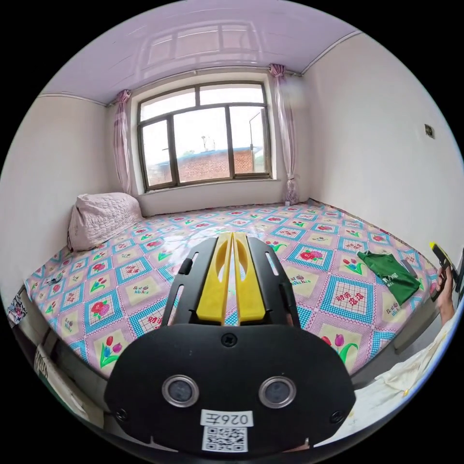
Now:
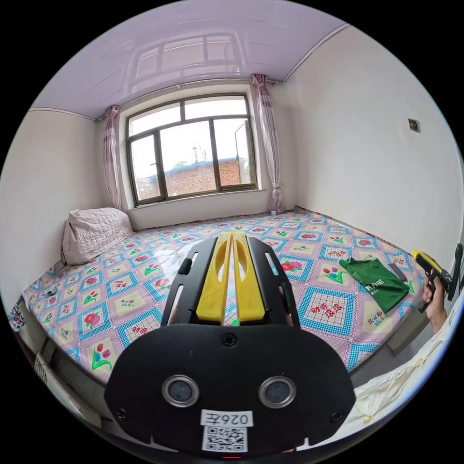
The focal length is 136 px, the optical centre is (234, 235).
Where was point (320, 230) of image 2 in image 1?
[335, 223]
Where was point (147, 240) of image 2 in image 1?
[158, 226]
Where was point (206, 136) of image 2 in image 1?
[221, 123]
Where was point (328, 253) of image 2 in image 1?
[346, 246]
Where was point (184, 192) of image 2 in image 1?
[196, 179]
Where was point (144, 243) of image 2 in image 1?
[155, 229]
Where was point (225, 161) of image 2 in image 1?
[238, 150]
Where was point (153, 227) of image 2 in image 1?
[164, 213]
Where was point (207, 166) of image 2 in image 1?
[220, 154]
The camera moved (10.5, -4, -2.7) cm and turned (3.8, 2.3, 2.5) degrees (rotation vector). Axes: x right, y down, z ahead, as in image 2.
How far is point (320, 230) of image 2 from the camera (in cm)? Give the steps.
In image 1: (335, 223)
Lens distortion: too large to triangulate
Depth by eye ≈ 125.8 cm
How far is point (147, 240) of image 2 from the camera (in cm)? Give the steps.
In image 1: (158, 226)
Lens distortion: too large to triangulate
Depth by eye ≈ 152.2 cm
